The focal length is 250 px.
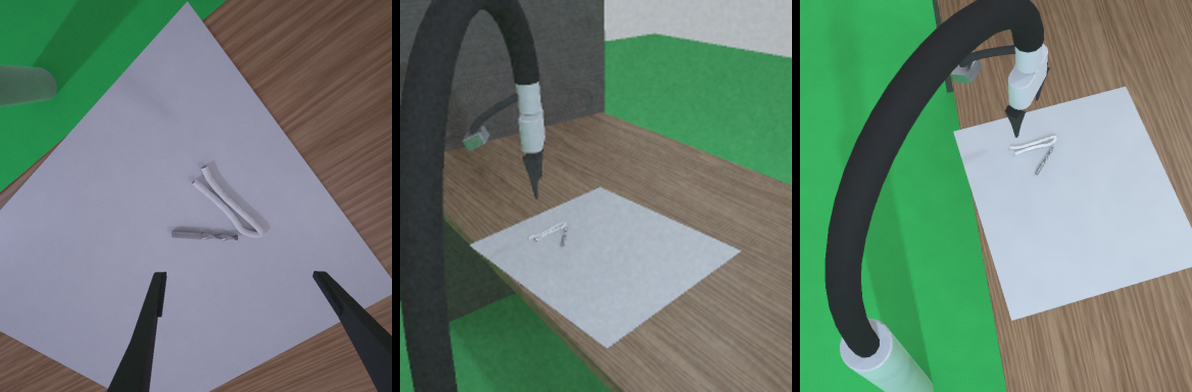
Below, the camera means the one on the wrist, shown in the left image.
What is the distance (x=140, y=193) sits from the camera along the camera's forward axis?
23.7 cm

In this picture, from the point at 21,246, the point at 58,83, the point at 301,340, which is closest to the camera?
the point at 21,246

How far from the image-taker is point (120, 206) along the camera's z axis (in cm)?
24.2

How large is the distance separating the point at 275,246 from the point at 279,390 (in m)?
0.27

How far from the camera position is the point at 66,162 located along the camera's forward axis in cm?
22.3

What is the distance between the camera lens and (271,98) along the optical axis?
0.674 feet

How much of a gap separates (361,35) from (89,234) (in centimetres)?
29.0

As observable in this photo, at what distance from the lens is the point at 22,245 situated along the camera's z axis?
25.9 centimetres

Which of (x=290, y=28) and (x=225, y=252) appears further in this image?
(x=225, y=252)

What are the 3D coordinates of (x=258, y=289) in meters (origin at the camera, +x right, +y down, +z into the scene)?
(0.073, 0.109, 0.292)

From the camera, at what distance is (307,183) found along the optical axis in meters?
0.24

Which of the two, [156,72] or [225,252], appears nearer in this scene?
[156,72]

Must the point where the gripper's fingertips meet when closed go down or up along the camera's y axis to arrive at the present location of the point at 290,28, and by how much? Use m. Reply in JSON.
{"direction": "up", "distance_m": 0.167}

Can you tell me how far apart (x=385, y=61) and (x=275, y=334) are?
31.7 cm

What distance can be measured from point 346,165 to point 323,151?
0.088 ft

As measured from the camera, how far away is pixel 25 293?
28.7 centimetres

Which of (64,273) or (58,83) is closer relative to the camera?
(64,273)

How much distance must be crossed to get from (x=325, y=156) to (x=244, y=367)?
12.22 inches

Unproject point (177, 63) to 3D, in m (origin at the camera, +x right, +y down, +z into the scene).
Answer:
(-0.014, -0.102, 0.192)

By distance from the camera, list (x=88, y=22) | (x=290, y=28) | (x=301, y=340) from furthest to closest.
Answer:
(x=88, y=22)
(x=301, y=340)
(x=290, y=28)

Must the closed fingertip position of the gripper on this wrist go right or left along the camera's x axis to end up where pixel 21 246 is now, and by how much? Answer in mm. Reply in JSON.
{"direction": "left", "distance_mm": 205}

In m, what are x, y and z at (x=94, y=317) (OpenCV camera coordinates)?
(-0.124, 0.149, 0.306)

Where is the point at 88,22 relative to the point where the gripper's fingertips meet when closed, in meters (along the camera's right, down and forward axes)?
(-0.320, -0.519, 0.550)

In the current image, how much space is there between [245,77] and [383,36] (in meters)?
0.11

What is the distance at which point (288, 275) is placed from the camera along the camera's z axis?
0.28 metres

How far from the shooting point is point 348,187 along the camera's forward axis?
9.48 inches

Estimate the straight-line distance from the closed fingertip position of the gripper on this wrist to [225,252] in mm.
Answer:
131
